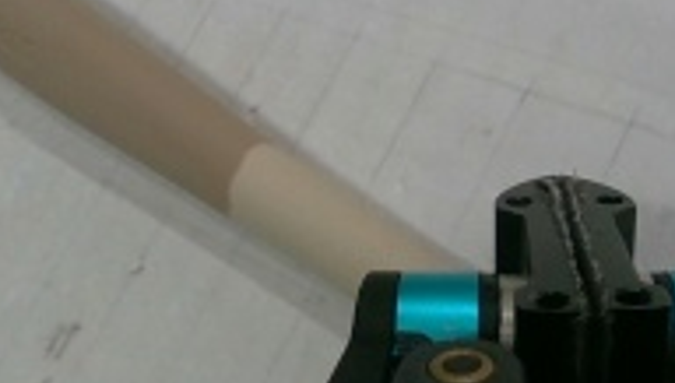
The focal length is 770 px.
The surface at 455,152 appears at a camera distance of 5.2 inches.
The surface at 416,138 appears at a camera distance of 5.4 inches.
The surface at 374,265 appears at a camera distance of 4.7 inches.
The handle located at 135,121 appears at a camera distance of 6.3 inches.
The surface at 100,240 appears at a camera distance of 6.5 inches.
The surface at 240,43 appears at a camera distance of 6.6 inches.
